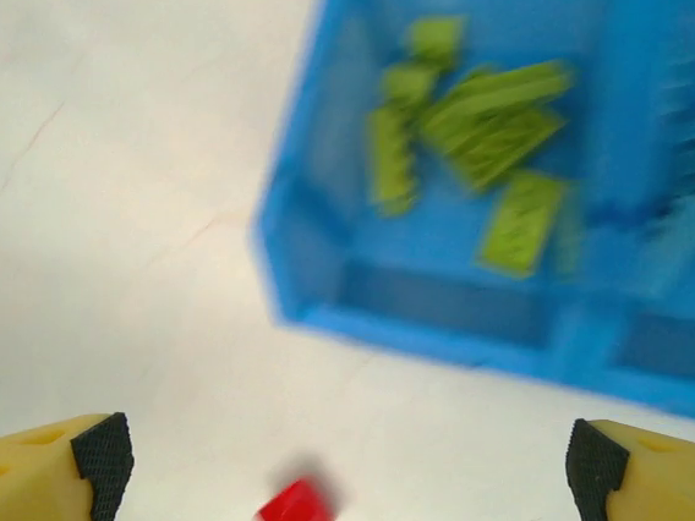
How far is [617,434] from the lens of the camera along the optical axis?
8.2cm

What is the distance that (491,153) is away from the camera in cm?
29.8

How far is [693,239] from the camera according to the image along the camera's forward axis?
0.249m

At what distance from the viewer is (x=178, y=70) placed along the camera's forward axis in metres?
0.410

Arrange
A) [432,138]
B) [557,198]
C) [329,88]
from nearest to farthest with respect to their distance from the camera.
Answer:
[329,88]
[557,198]
[432,138]

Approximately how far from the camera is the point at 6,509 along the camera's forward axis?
61 millimetres

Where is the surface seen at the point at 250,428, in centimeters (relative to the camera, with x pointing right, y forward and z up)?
(-6.4, 31.2, -11.0)

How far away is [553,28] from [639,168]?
151 millimetres

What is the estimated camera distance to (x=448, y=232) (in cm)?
31.2

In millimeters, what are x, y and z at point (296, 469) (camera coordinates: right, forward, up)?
(-32, 298, -131)

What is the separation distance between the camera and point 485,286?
29.6cm

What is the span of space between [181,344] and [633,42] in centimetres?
31.4

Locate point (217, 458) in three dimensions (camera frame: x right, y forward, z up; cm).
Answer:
(-8.6, 31.2, -13.0)

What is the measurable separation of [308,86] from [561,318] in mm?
161

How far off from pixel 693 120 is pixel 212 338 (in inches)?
13.32

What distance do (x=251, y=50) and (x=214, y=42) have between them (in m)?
0.038

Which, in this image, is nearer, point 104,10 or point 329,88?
point 329,88

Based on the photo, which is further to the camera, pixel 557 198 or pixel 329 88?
pixel 557 198

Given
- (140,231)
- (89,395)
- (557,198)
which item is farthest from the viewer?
(140,231)

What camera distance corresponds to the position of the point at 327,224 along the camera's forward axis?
0.292m

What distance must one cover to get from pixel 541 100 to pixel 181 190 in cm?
26.4

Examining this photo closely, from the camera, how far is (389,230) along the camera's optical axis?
0.322 m

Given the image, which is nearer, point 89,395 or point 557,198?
point 557,198
